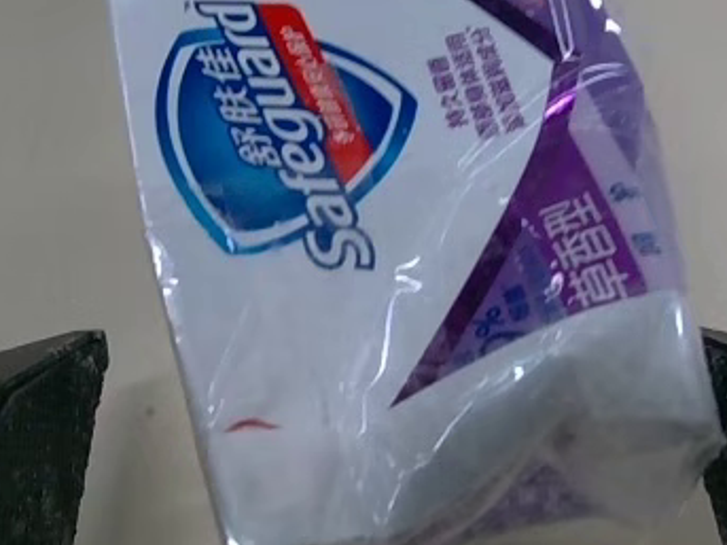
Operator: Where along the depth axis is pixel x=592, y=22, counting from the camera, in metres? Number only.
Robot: 0.102
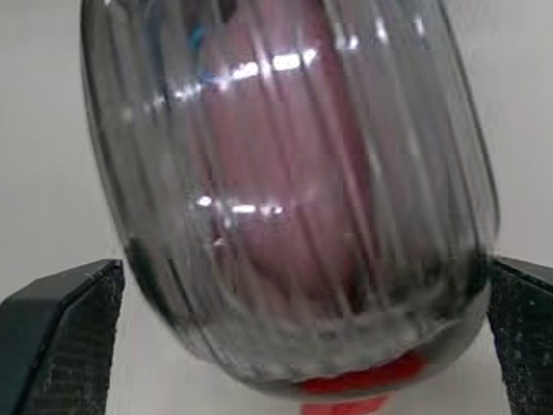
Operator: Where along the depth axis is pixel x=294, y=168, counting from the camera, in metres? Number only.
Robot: 0.085
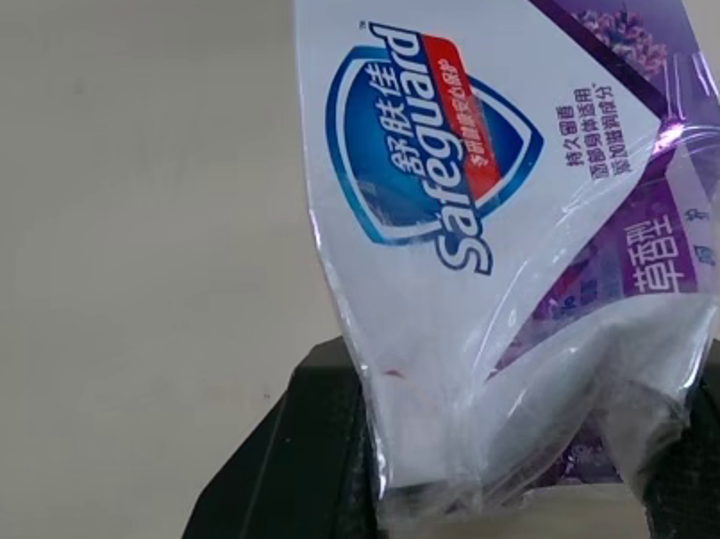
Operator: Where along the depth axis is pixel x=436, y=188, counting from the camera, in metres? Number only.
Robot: 0.086
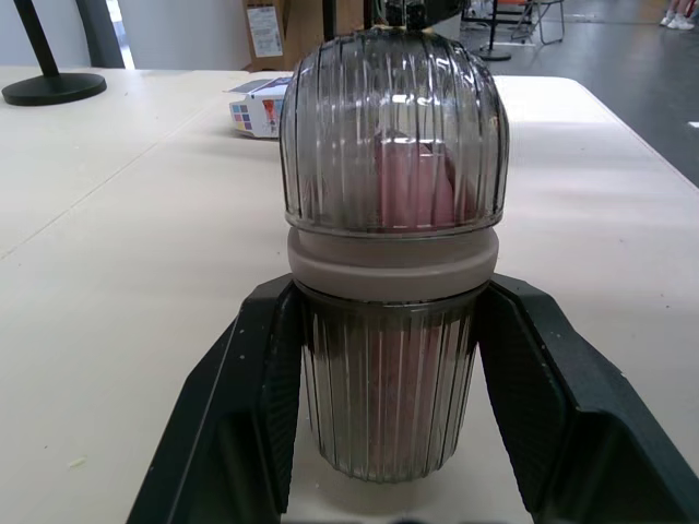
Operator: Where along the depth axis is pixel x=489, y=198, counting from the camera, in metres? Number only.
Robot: 0.076
